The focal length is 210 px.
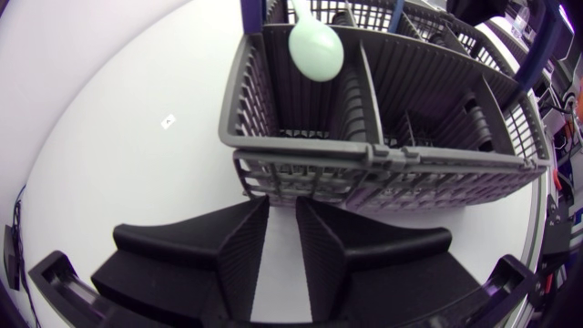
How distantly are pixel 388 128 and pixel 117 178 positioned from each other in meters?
0.320

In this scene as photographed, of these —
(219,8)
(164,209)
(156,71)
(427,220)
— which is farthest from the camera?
(219,8)

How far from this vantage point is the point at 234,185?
184 millimetres

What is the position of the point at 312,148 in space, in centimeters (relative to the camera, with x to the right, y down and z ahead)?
(1.1, 0.0, 7.4)

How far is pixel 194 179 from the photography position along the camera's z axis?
0.190m

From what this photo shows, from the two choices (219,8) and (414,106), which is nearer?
(414,106)

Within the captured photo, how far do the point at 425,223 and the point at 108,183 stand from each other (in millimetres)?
362

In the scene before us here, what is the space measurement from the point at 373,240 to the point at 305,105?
0.455 feet

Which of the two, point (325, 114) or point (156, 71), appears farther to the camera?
point (156, 71)

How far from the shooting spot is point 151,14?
381mm

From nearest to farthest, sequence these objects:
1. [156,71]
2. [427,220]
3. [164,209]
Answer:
[427,220] < [164,209] < [156,71]

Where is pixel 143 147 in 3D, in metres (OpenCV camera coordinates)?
(-0.172, -0.002, 0.213)

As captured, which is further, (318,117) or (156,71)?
(156,71)

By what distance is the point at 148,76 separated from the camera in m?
0.277

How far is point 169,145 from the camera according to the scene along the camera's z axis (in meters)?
0.211

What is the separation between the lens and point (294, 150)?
0.076m

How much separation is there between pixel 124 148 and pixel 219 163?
14.9cm

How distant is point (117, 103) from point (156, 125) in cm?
13.3

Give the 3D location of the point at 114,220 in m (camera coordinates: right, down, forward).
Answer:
(-0.197, 0.085, 0.171)

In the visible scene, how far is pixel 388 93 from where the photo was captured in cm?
15.5

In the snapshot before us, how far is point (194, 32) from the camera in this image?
32.7 centimetres

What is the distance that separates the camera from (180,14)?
390 mm

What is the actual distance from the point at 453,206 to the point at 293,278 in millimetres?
169
